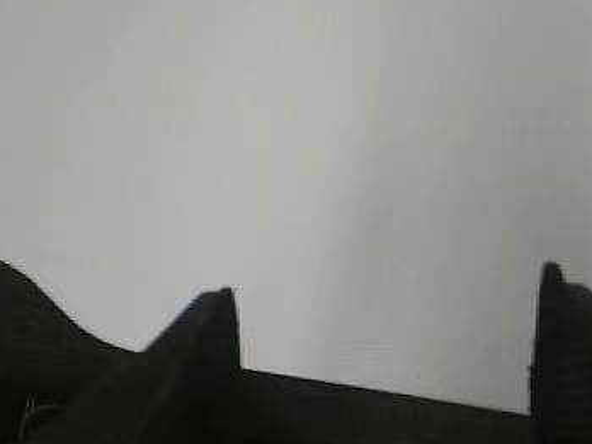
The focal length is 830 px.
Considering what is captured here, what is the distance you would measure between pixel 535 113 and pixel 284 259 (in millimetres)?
110

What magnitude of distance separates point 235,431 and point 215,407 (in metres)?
0.015

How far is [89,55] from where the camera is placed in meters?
0.330

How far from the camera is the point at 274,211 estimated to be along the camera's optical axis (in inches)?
12.31

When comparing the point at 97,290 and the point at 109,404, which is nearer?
the point at 109,404

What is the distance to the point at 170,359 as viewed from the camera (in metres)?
0.098

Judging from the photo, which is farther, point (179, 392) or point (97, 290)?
point (97, 290)

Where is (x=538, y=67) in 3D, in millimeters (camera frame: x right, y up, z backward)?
(93, 60, -312)

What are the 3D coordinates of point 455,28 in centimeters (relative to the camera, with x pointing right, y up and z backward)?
(6.2, 7.6, -31.8)

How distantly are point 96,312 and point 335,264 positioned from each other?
0.285 ft

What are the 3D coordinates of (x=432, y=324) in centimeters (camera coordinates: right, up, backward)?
(4.9, -3.7, -30.0)

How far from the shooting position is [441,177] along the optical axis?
12.15 inches

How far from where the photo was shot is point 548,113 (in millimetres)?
309

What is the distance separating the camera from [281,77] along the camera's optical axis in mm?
321

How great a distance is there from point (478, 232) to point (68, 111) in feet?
0.527

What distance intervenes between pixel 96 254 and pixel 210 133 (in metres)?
0.060

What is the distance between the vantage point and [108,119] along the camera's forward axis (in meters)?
0.325

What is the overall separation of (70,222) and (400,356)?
0.130m

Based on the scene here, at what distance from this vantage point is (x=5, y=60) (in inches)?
13.10

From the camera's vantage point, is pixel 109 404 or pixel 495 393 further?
pixel 495 393

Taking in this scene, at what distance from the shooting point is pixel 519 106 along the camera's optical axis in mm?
310
